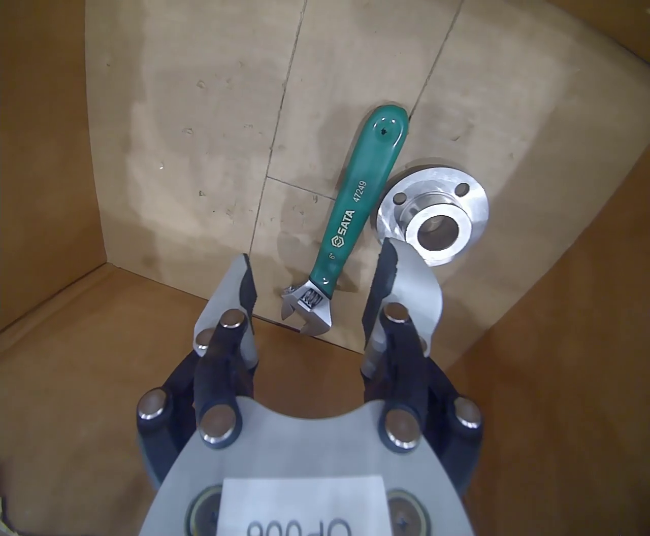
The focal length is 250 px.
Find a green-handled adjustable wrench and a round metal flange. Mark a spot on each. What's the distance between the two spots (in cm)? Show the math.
Green-handled adjustable wrench: pixel (382, 136), depth ≈ 11.2 cm
Round metal flange: pixel (439, 209), depth ≈ 11.1 cm
Gap in the image plane ≈ 4.3 cm
Depth gap = 11.2 − 11.1 = 0.1 cm
Distance = √(gap in the image plane² + depth gap²) = √(4.3² + 0.1²) = 4.3 cm
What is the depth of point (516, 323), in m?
0.14
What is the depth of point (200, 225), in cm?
16.2
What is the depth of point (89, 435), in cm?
11.0
